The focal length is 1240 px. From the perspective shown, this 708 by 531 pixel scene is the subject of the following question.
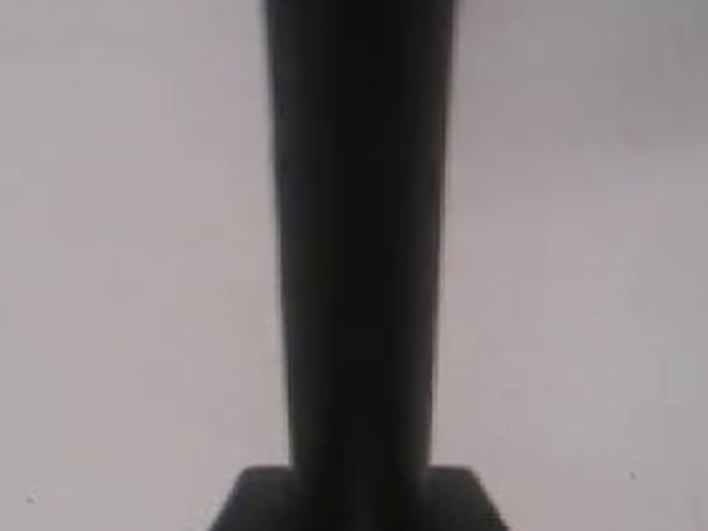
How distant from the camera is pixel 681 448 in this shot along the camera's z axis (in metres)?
0.16

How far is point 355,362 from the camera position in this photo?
0.09 metres

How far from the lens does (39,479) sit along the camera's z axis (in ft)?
1.09

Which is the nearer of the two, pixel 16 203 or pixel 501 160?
pixel 501 160

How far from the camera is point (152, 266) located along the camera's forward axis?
20.5 cm

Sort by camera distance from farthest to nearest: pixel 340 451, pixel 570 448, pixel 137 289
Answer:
pixel 137 289, pixel 570 448, pixel 340 451

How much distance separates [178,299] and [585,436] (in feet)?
0.25

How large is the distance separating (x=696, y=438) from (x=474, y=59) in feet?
0.18

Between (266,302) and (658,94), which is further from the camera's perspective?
(266,302)

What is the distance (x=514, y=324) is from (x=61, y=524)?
22.9 centimetres

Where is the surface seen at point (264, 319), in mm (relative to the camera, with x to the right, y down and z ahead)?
(-14, 9, 195)

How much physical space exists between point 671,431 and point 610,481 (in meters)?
0.02

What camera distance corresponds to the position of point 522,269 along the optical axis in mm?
149

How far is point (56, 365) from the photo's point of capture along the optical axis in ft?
0.87

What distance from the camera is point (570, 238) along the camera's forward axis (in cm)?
14.0

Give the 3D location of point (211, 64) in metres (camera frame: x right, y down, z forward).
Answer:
(-0.018, -0.026, 0.157)

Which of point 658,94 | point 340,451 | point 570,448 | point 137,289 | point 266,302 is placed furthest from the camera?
point 137,289

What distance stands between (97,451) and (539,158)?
18.3 cm

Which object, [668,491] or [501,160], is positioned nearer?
[501,160]

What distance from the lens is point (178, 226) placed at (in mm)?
191

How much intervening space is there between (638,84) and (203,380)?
12.5cm

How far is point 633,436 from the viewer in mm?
160

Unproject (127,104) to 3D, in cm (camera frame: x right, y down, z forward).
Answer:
(-3.2, -2.3, 17.5)
